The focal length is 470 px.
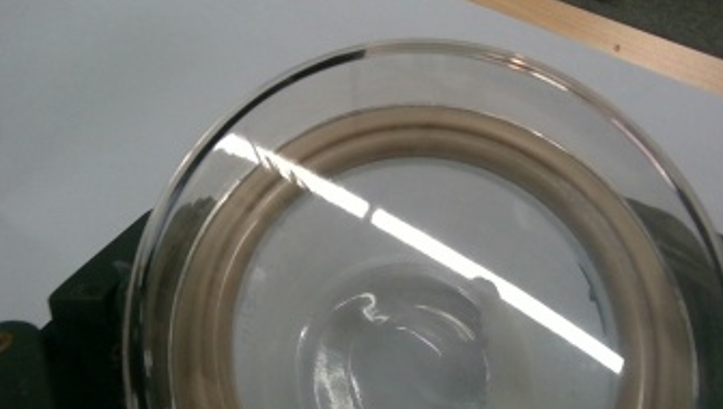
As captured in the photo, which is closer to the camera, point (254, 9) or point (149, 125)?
point (149, 125)

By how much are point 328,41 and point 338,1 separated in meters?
0.03

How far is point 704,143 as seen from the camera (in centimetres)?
20.5

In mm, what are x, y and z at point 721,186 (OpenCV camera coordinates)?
(154, -8, 196)

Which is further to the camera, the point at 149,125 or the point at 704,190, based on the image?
the point at 149,125

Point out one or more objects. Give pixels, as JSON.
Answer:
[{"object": "clear glass", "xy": [429, 257]}]

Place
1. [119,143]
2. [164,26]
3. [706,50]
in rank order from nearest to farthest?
[119,143]
[164,26]
[706,50]

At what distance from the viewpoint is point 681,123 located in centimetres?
21.0

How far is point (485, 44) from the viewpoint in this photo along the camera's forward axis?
240 mm

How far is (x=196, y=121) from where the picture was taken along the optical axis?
226 mm

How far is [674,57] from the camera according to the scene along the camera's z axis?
0.25m

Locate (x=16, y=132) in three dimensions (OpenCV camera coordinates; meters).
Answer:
(-0.169, -0.035, 0.228)

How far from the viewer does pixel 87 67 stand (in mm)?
246

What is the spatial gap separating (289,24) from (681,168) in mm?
204

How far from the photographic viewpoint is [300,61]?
241 mm

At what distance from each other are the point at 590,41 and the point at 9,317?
306 mm

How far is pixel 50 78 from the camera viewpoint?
9.60 inches

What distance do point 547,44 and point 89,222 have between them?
0.773 feet
